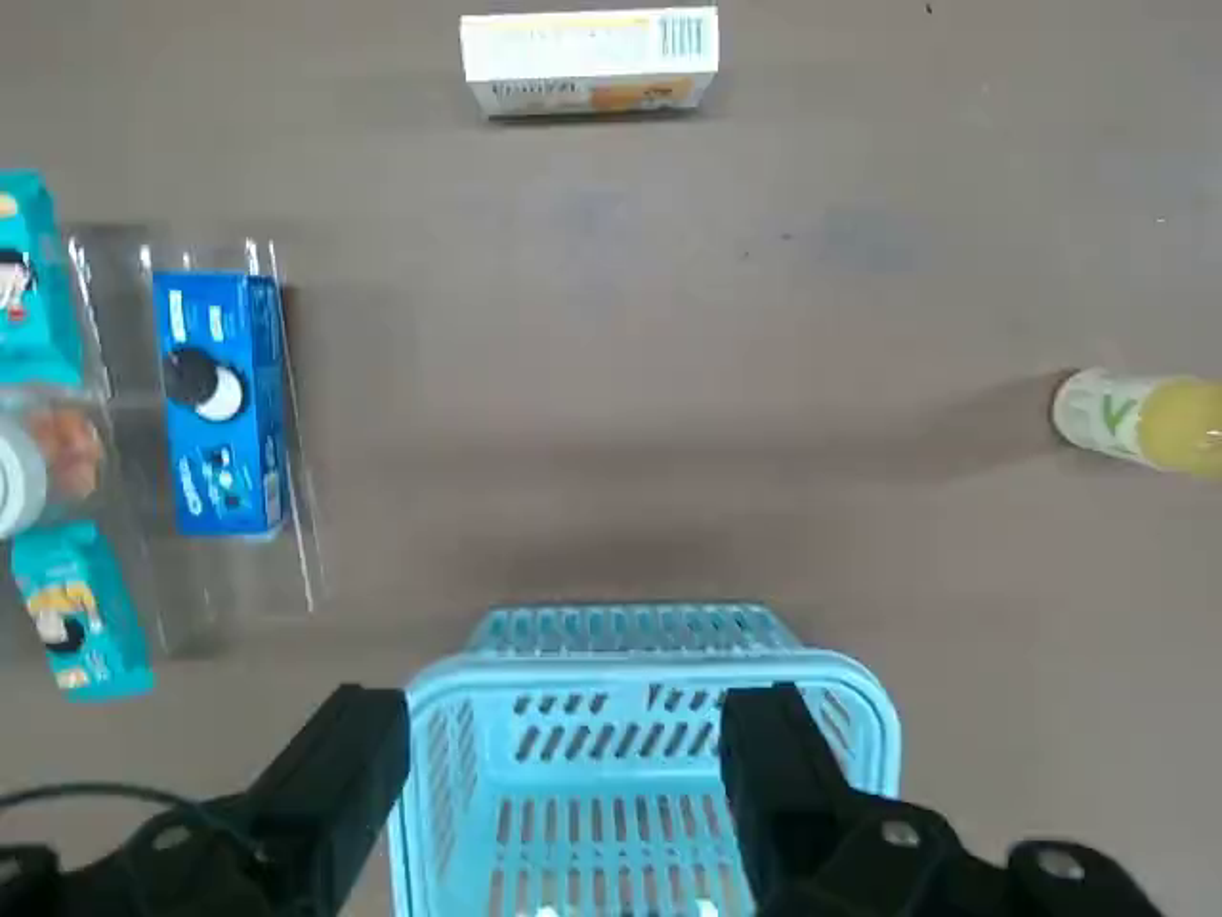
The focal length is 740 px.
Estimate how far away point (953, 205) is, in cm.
56.5
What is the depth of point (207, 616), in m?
0.604
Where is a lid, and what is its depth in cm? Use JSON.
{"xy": [23, 469], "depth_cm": 40.5}
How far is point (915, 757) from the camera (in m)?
0.664
